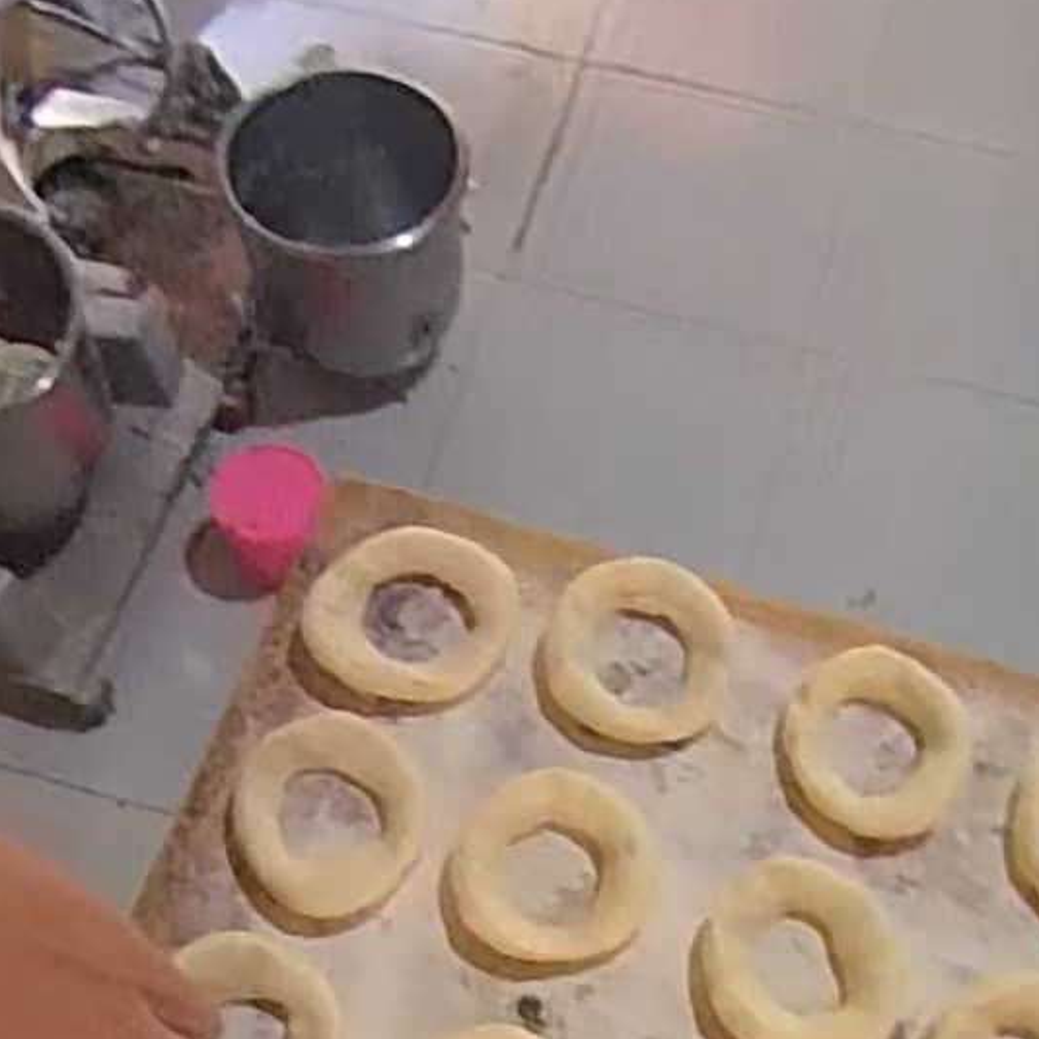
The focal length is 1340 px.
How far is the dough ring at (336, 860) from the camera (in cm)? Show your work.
Endpoints: (325, 710), (325, 933)
Physical size ≈ 7.3 cm
Size in the image = 933 − 710 = 223 px
Distance = focal length × physical size ÷ size in the image = 1340 × 7.3 ÷ 223 = 43.9 cm
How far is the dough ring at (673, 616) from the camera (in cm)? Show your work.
Endpoints: (637, 556), (637, 757)
Physical size ≈ 6.9 cm
Size in the image = 757 − 556 = 201 px
Distance = focal length × physical size ÷ size in the image = 1340 × 6.9 ÷ 201 = 46.0 cm
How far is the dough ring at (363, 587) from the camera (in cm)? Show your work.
Endpoints: (296, 619), (519, 619)
Physical size ≈ 7.8 cm
Size in the image = 519 − 296 = 223 px
Distance = focal length × physical size ÷ size in the image = 1340 × 7.8 ÷ 223 = 46.9 cm
